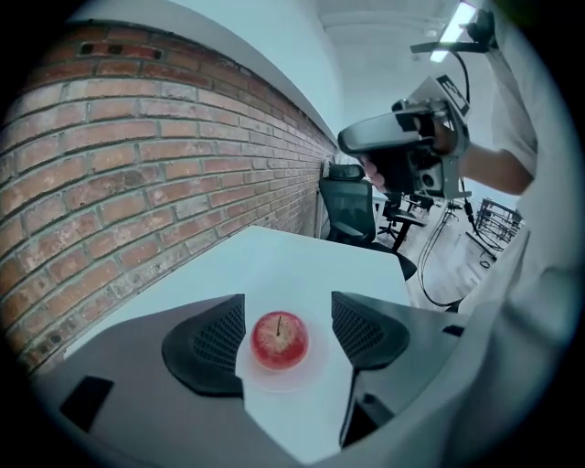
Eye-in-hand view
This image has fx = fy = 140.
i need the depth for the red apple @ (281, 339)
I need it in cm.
13.5cm
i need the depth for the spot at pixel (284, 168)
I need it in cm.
80.2cm
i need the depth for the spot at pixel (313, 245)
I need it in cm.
46.2cm
